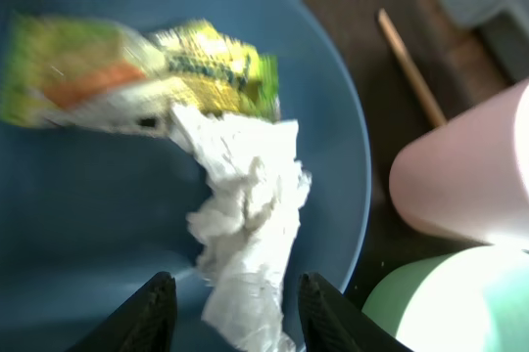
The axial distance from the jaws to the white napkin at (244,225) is 0.042 m.
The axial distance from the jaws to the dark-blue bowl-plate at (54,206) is 0.058 m.
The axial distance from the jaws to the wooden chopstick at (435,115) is 0.130 m.
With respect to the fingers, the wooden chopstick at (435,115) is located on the right.
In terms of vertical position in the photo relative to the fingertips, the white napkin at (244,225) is further up.
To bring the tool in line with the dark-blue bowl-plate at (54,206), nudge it left.
